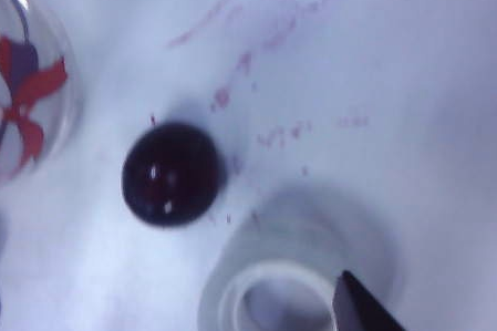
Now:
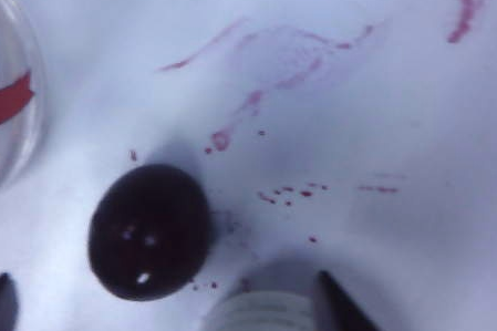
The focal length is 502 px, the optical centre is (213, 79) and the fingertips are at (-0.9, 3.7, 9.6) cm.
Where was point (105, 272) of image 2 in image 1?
[138, 205]
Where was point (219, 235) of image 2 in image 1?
[228, 176]
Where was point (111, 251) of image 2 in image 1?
[140, 188]
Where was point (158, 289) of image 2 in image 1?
[181, 218]
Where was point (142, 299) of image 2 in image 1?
[170, 227]
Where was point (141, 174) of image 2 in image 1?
[159, 130]
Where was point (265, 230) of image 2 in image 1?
[265, 168]
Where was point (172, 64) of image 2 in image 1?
[176, 39]
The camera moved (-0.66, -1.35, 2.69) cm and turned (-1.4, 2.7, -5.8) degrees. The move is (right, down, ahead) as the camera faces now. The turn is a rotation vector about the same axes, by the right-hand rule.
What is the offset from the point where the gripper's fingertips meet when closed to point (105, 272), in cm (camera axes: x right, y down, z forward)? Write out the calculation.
Same point in image 1: (138, 205)
Lens distortion: small
With the camera's turn undone = (138, 205) rotated by (1.4, -2.7, 5.8) degrees = (102, 184)
Shift in y = 184 - 272 = -88 px
Pixels from centre = 184 - 79 = 105 px
Depth = (focal length * move down - pixels from centre * move ahead) / shift = (502 * (-1.35) - 105 * 2.69) / (-88) = (-677.7 - 282.45) / (-88) = -960.15 / (-88) = 10.9 cm
Right of the camera = (x - centre x) * depth / focal length = (105 - 213) * 10.9 / 502 = -2.3 cm
Down from the camera = (y - centre y) * depth / focal length = (272 - 79) * 10.9 / 502 = 4.2 cm
From the fingertips = (right, down, depth) - fingertips = (-2.3, 4.2, 10.9) - (-0.9, 3.7, 9.6) = (-1.4, 0.5, 1.3) cm
Between the fingers? maybe
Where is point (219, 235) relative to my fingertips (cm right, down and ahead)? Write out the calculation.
Same point in image 1: (228, 176)
Lens distortion: small
With the camera's turn undone = (228, 176) rotated by (1.4, -2.7, 5.8) degrees = (195, 163)
Shift in y = 163 - 235 = -72 px
Pixels from centre = 163 - 79 = 84 px
Depth = (focal length * move down - pixels from centre * move ahead) / shift = (502 * (-1.35) - 84 * 2.69) / (-72) = (-677.7 - 225.96) / (-72) = -903.66 / (-72) = 12.6 cm
Right of the camera = (x - centre x) * depth / focal length = (219 - 213) * 12.6 / 502 = 0.2 cm
Down from the camera = (y - centre y) * depth / focal length = (235 - 79) * 12.6 / 502 = 3.9 cm
From the fingertips = (right, down, depth) - fingertips = (0.2, 3.9, 12.6) - (-0.9, 3.7, 9.6) = (1.1, 0.2, 3.0) cm
Between the fingers? no
